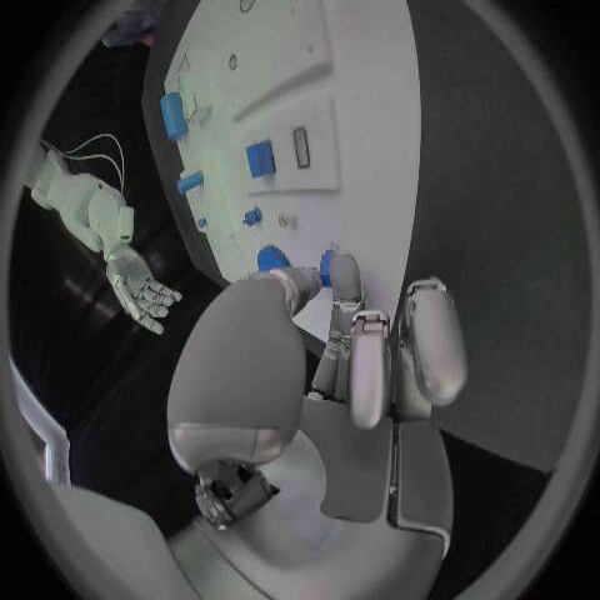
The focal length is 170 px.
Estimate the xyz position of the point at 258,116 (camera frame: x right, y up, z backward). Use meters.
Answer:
(-0.039, 0.131, -0.116)

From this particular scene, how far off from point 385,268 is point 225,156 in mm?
202

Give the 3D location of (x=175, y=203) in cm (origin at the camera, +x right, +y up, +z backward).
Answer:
(-37.5, 22.8, -39.0)

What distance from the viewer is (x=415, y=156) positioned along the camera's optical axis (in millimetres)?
72

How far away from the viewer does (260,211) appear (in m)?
0.18

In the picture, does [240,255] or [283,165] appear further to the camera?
[240,255]

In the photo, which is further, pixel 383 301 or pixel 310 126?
pixel 383 301

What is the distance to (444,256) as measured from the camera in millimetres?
90

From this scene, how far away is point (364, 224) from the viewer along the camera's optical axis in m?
0.12

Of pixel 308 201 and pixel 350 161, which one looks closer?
pixel 350 161

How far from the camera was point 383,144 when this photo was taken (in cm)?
8.0

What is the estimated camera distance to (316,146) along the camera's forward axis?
102 mm

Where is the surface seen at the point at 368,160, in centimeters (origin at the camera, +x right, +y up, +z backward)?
(4.3, 7.2, -9.1)

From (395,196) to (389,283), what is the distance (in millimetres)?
57

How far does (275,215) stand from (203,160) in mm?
153

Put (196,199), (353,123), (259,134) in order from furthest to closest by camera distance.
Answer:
(196,199) → (259,134) → (353,123)

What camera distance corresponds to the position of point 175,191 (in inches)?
13.68

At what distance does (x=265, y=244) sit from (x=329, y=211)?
109 mm

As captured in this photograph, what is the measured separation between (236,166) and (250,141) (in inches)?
1.57

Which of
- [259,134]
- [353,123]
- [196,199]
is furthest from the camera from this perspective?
[196,199]

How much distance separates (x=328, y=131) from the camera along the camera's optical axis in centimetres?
9.2

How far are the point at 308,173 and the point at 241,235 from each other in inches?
6.08

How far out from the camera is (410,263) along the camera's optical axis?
0.11 meters
